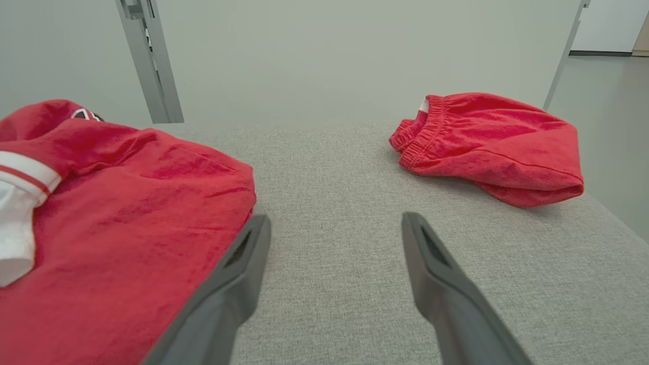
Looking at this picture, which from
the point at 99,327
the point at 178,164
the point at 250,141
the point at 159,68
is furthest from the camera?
the point at 159,68

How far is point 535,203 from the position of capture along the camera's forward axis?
292 mm

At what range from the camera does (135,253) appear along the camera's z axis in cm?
17.7

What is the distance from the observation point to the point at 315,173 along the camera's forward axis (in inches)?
13.38

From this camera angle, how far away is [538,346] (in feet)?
0.643

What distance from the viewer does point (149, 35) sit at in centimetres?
70.4

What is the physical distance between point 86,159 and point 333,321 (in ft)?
0.631

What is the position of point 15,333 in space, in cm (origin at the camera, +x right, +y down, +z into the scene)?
(-13.9, 6.8, 13.9)

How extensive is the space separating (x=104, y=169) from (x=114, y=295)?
0.092 metres

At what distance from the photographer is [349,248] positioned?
9.96 inches

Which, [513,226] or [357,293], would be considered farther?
[513,226]

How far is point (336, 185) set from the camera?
1.053 feet

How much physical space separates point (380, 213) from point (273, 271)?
10.9 cm

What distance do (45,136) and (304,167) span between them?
0.213 m

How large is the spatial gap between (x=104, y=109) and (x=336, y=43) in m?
0.555

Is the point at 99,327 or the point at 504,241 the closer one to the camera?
the point at 99,327

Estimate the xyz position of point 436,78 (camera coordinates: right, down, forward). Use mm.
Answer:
(281, -260, 844)

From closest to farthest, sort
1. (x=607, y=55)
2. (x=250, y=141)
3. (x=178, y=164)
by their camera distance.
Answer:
(x=178, y=164) < (x=250, y=141) < (x=607, y=55)

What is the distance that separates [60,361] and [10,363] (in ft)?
0.064

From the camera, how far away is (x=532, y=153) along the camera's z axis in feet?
0.969

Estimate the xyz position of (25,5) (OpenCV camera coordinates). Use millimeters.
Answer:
(-594, -353, 638)

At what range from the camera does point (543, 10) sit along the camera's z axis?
0.791 m

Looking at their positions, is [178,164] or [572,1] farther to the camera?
[572,1]
